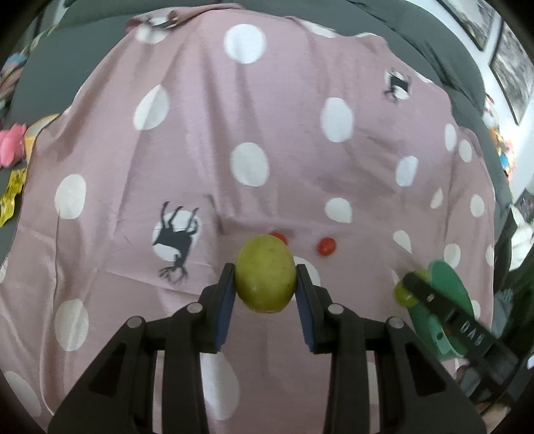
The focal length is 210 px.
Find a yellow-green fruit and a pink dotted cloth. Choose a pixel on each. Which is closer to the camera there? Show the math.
Yellow-green fruit: at (266, 271), depth ≈ 10.0 cm
Pink dotted cloth: at (262, 122), depth ≈ 29.1 cm
Depths: 10.0 < 29.1
Closer to the camera: yellow-green fruit
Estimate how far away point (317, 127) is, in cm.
29.6
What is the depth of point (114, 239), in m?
0.216
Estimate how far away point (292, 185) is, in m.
0.345
